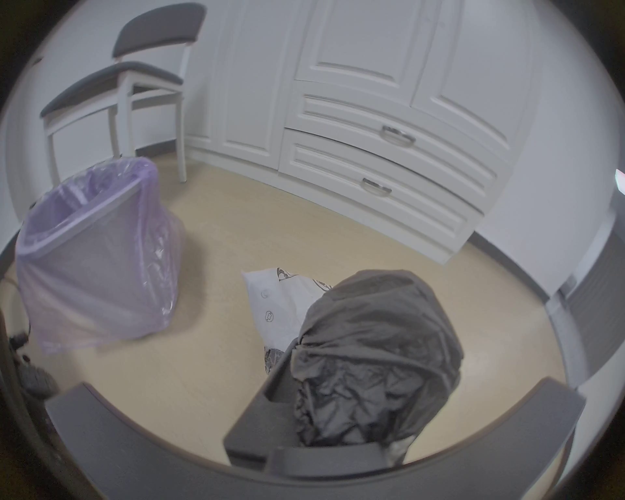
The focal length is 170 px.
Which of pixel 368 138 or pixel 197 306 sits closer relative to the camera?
pixel 197 306

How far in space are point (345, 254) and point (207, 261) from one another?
37.2cm

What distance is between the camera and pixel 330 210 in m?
0.687

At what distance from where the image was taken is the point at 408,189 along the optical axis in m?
0.505

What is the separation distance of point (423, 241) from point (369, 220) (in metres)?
0.227

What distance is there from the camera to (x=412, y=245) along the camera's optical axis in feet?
2.016

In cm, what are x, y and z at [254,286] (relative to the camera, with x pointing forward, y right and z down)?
(13.3, -4.8, 3.0)

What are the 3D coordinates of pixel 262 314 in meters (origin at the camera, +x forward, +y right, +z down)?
(0.122, -0.038, 0.049)

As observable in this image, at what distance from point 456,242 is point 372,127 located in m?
0.504

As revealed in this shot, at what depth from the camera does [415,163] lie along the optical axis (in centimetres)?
44.7

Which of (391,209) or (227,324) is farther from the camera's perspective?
(391,209)

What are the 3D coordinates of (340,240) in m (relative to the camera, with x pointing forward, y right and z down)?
(0.542, 0.091, -0.032)

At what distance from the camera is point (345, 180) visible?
587 mm

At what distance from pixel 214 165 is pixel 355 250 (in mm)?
885

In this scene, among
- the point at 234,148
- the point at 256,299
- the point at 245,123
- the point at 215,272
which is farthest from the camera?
the point at 234,148

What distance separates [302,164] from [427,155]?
0.445 meters

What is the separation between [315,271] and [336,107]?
0.521 metres

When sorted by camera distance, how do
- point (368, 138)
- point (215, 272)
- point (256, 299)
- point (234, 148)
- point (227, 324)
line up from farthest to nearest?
point (234, 148), point (368, 138), point (215, 272), point (227, 324), point (256, 299)

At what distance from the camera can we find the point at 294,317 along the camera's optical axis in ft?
0.353

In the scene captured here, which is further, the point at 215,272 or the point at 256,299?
the point at 215,272

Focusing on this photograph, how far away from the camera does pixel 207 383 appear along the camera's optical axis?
188 millimetres

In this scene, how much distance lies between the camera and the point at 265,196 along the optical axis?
0.654m

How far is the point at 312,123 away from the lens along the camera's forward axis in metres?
0.508
